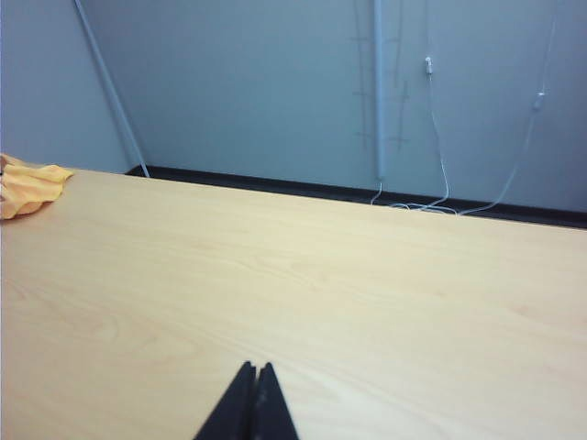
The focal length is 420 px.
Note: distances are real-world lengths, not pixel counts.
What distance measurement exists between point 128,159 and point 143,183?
7.358 feet

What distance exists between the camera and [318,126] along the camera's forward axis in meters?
2.328

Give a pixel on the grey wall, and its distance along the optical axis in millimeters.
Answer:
(431, 137), 2096 millimeters

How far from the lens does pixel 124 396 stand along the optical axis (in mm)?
483

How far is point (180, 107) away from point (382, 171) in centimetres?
132.8

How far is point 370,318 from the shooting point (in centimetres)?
53.4

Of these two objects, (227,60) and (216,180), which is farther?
(216,180)

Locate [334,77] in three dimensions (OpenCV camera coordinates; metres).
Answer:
(0.180, -0.717, 2.121)

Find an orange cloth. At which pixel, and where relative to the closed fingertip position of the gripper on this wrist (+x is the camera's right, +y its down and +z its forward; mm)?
[27,186], offset (-588, -108, 829)

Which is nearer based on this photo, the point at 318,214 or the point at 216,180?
the point at 318,214

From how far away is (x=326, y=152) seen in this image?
2.415m

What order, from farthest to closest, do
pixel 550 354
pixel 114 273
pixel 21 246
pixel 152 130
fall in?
pixel 152 130, pixel 21 246, pixel 114 273, pixel 550 354

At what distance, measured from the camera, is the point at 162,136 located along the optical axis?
286.1 cm

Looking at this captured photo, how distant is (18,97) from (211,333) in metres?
2.266

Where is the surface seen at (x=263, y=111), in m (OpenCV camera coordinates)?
(-0.203, -0.622, 2.415)

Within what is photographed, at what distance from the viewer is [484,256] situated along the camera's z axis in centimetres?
60.5

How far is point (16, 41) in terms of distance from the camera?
2133mm

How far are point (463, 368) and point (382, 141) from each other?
1870mm

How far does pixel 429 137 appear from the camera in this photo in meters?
2.101
